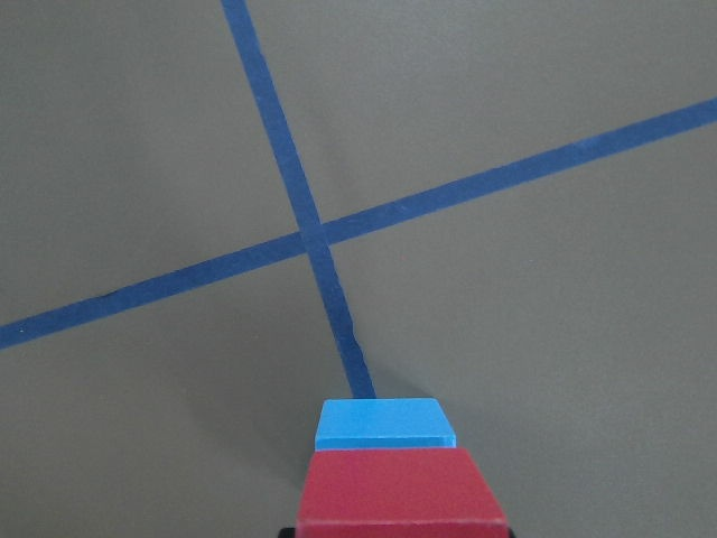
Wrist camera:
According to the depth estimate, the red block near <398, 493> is 133 mm from the camera.
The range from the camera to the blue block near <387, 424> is 193 mm.
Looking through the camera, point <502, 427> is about 231 mm away.
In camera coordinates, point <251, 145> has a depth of 227 mm.
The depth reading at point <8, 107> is 227 mm.
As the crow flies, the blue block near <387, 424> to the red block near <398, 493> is 61 mm.
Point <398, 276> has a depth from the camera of 229 mm.
